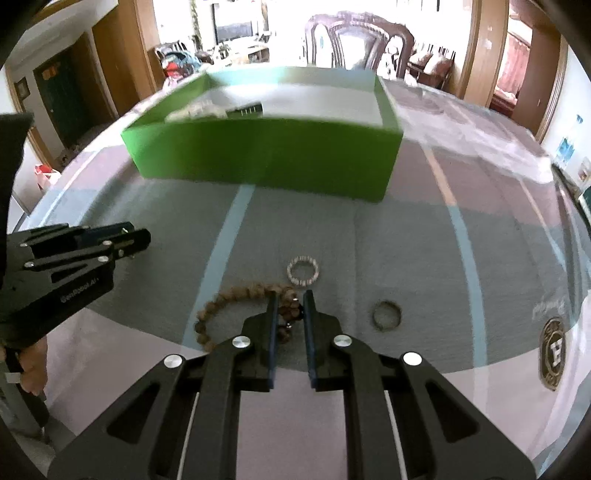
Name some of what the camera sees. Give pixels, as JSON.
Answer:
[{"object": "bead bracelet", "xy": [236, 295]}]

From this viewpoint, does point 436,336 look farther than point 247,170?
No

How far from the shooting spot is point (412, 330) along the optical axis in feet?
0.422

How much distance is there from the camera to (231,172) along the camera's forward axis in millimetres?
202

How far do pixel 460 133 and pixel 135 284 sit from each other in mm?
509

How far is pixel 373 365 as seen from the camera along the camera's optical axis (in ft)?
0.206

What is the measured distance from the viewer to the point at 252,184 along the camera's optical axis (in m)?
0.210

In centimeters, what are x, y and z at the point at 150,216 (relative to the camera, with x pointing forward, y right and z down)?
(19.6, -14.2, -2.4)

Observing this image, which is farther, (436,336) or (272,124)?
(272,124)

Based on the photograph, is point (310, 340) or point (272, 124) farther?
point (272, 124)

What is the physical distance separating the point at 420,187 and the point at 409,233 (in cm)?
6.8

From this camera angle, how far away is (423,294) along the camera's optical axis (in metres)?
0.143

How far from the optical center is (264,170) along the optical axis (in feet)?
0.627

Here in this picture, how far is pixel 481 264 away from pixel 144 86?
366.3cm

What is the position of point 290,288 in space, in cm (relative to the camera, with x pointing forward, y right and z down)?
(15.0, -0.1, 3.2)

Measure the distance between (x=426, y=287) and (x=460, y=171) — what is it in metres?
0.190

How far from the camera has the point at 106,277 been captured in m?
0.090

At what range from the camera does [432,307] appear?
136 mm
